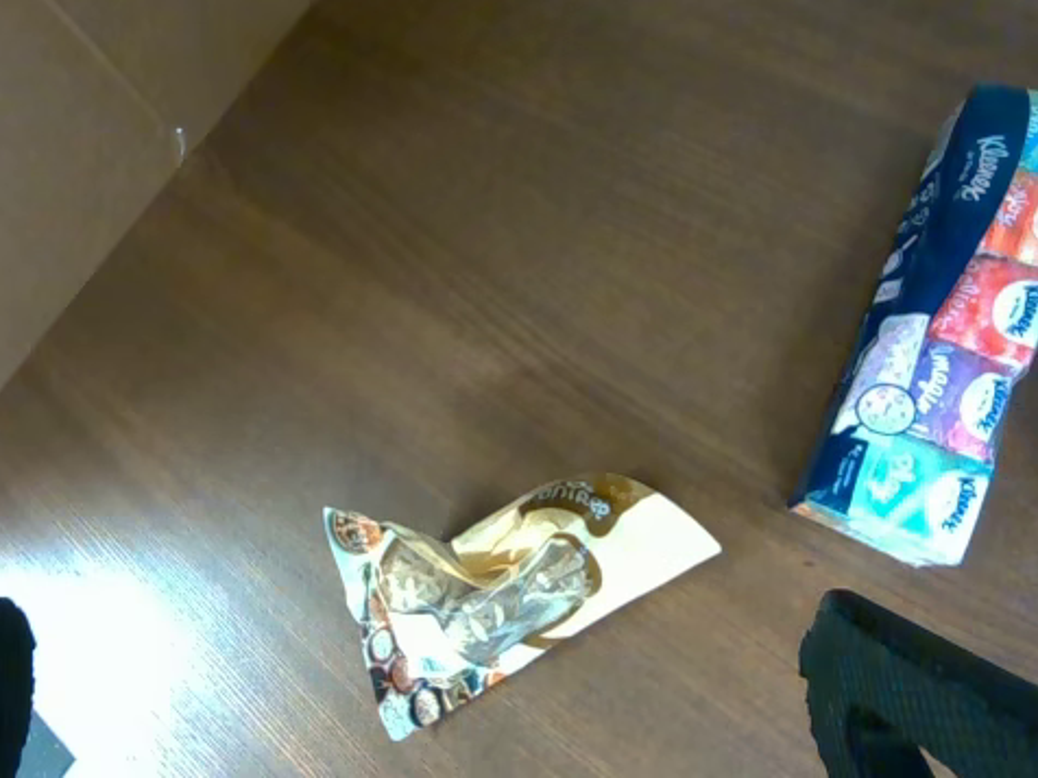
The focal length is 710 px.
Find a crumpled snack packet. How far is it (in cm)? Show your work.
Location: (502, 593)
Edge pixels: (361, 625), (700, 525)
Size in pixels = √((700 - 361)² + (625 - 525)²) = 353 px
Physical size ≈ 19.9 cm
Depth = focal length × physical size / size in pixels = 710 × 19.9 / 353 = 40.0 cm
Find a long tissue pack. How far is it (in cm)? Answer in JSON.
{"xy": [951, 321], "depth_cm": 36.5}
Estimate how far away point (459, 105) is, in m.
0.547
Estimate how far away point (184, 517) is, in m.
0.498
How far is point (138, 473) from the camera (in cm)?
51.6
